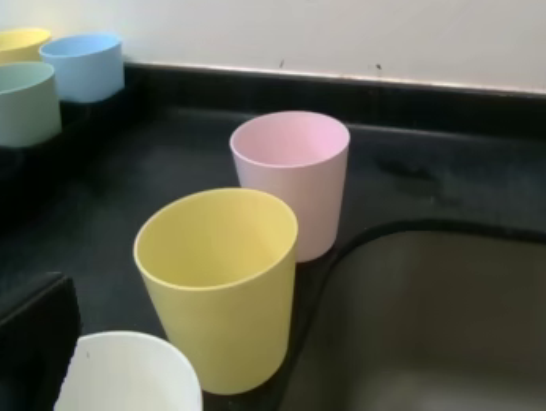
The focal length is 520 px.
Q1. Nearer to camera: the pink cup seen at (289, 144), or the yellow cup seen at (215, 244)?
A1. the yellow cup

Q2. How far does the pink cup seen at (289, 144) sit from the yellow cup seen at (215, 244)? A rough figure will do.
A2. 10 cm

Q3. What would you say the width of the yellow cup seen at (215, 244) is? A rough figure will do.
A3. 7 cm

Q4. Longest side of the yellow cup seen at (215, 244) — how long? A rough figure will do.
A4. 10 cm

